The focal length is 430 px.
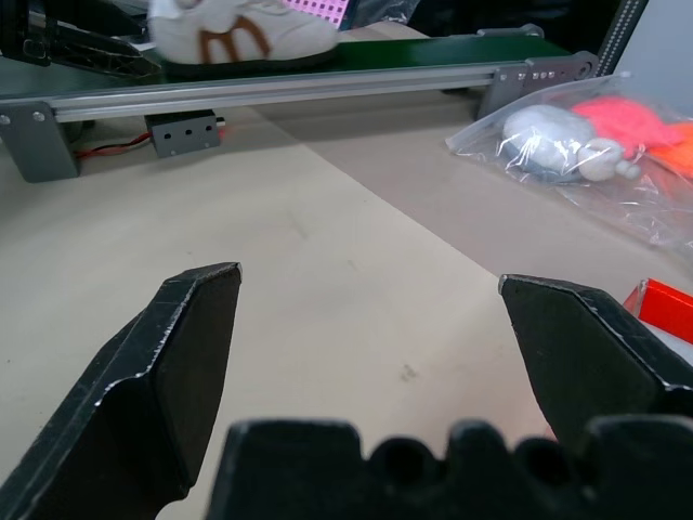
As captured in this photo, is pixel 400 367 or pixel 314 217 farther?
pixel 314 217

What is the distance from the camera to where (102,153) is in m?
0.389

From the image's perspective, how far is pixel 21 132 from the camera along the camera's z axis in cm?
32.7

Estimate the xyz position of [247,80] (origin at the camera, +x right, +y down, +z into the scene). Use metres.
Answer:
(-0.083, -0.155, 0.373)

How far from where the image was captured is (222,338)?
0.087 metres

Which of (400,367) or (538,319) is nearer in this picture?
(538,319)

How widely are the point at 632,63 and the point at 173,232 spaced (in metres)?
0.752

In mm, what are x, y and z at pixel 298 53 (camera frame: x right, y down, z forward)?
(-40, -189, 392)

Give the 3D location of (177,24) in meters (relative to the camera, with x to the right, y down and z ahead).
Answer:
(-0.134, -0.189, 0.343)

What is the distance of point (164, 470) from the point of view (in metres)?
0.064

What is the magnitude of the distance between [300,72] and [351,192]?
0.405 ft

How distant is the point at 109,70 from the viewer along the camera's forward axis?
345 millimetres

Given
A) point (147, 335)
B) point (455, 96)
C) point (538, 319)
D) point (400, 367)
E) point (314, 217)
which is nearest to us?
point (147, 335)

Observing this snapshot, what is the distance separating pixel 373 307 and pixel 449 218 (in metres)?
0.125

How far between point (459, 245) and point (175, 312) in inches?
11.52

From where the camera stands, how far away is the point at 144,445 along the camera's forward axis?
0.061m

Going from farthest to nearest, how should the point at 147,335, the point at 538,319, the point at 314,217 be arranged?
the point at 314,217 → the point at 538,319 → the point at 147,335

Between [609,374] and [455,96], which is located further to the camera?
[455,96]

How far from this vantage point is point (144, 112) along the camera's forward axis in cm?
35.2

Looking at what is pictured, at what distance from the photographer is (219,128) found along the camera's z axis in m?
0.439

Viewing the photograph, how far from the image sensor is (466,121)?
0.492m

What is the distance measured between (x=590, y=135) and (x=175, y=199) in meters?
0.370

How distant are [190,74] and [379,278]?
24.7 cm
